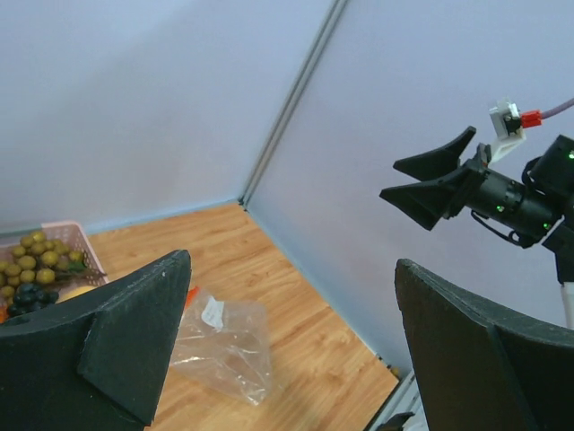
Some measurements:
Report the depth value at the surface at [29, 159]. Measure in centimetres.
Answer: 61.6 cm
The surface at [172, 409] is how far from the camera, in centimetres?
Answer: 61.9 cm
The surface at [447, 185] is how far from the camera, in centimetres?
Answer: 41.7 cm
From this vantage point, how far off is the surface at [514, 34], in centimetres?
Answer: 67.2 cm
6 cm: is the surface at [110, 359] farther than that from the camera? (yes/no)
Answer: yes
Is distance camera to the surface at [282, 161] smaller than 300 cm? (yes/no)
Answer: yes
